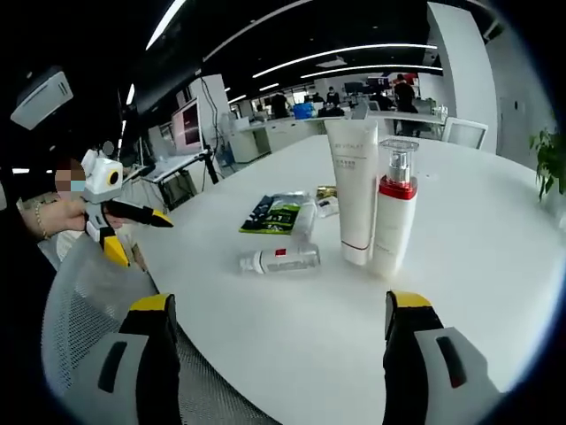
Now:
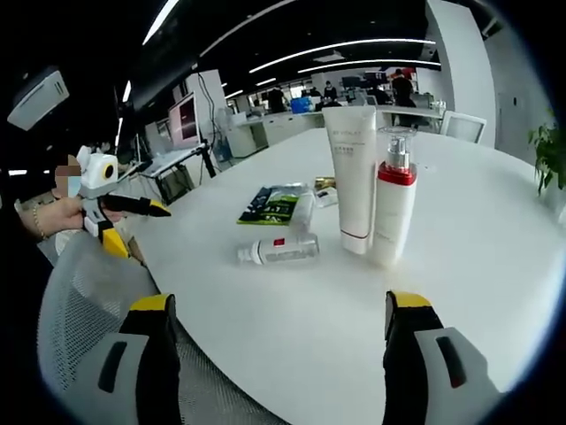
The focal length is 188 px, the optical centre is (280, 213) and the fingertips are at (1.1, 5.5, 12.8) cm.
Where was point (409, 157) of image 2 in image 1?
[409, 171]
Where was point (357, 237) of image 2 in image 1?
[358, 249]
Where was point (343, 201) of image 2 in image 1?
[344, 214]
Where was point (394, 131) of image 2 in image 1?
[396, 145]
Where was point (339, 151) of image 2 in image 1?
[340, 165]
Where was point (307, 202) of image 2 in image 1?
[308, 212]
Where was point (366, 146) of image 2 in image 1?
[368, 160]
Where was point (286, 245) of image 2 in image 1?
[287, 255]
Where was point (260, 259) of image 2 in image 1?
[262, 269]
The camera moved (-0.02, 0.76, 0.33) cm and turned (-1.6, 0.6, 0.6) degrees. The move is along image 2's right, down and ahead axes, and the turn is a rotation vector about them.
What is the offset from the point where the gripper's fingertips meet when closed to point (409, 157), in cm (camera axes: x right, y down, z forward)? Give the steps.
Match in image 1: (409, 171)
Lens distortion: too large to triangulate
Depth ≈ 13.5 cm
Right of the camera ≈ 11.7 cm
Down from the camera ≈ -5.1 cm
Offset = (right, down, depth) - fingertips = (11.7, -5.1, 13.5) - (1.1, 5.5, 12.8) = (10.6, -10.6, 0.7) cm
Between the fingers? no
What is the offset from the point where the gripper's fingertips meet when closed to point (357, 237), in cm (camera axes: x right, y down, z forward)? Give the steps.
Match in image 1: (358, 249)
Lens distortion: small
Without the rotation = (358, 249) rotated by (1.6, -0.6, -0.6) degrees = (356, 243)
Disparity in y = 243 - 237 = 6 px, too small to triangulate
Depth ≈ 22.5 cm
Right of the camera ≈ 9.9 cm
Down from the camera ≈ 3.1 cm
Offset = (right, down, depth) - fingertips = (9.9, 3.1, 22.5) - (1.1, 5.5, 12.8) = (8.8, -2.4, 9.7) cm
Between the fingers? no
